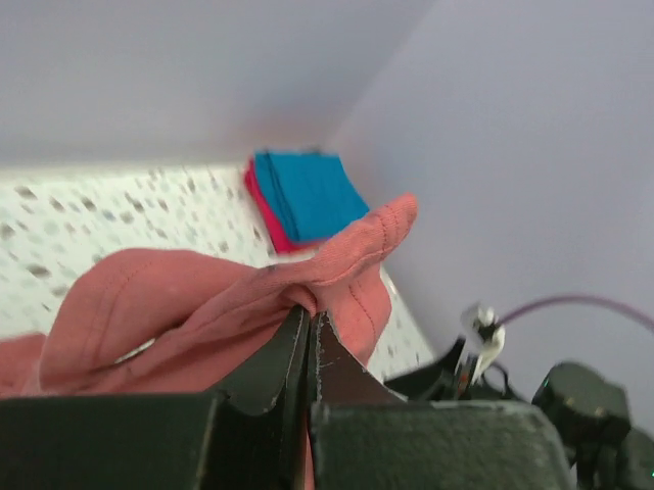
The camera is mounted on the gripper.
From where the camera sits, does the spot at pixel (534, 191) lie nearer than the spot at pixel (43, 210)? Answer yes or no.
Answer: No.
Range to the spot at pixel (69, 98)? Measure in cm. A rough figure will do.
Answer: 54 cm.
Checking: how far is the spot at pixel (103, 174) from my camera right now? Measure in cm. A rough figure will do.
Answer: 65 cm.
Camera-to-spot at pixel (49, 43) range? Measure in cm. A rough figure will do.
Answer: 46 cm.
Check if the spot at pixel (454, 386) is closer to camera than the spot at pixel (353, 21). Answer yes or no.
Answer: Yes.
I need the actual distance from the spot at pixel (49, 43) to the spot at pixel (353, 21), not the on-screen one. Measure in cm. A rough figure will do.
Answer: 46 cm.
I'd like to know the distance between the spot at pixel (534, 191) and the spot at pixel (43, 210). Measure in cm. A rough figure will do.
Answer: 79 cm.
